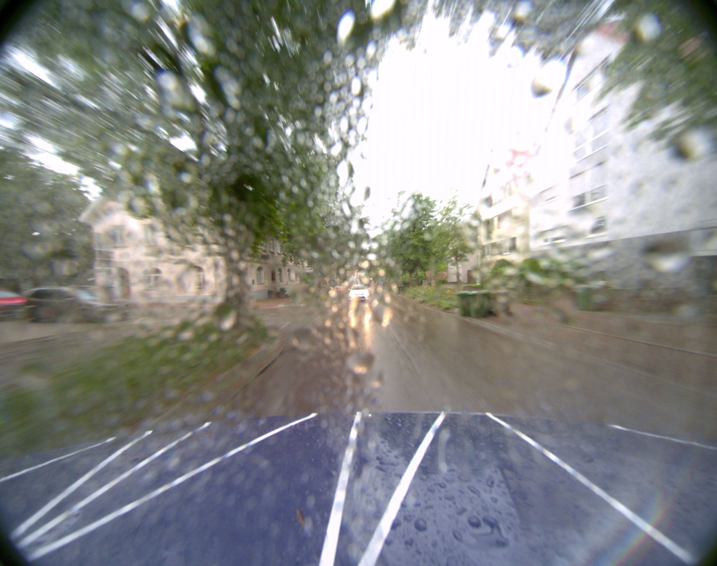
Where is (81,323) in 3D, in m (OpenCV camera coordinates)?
(-12.13, 1.65, 10.98)

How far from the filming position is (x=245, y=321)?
6.50 m

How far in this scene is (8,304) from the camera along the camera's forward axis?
1207cm

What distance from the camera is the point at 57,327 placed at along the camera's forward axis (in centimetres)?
1094

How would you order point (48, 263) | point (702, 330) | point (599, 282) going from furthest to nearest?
1. point (48, 263)
2. point (599, 282)
3. point (702, 330)

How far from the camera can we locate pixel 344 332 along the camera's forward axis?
864 cm

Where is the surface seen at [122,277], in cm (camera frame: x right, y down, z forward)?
(-1849, -66, 1961)

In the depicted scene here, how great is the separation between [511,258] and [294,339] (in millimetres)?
22171

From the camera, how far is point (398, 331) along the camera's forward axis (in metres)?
8.43

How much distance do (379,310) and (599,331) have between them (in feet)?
32.1

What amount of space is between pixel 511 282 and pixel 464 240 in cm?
705

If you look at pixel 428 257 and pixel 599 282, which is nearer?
pixel 599 282

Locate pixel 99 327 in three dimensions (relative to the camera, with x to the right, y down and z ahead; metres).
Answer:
(-10.82, 1.74, 10.46)

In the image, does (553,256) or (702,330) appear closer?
(702,330)

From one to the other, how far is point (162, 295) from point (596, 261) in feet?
94.8

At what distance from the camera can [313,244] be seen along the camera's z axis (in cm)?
2310

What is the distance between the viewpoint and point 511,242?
2268 cm

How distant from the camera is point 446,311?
13.0 meters

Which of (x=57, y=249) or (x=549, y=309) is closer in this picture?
(x=549, y=309)

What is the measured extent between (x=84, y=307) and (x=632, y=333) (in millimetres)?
20168

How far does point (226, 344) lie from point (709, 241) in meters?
16.8

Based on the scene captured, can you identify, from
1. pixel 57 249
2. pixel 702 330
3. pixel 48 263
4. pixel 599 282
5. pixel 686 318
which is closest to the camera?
pixel 702 330

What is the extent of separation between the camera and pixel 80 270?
2270cm
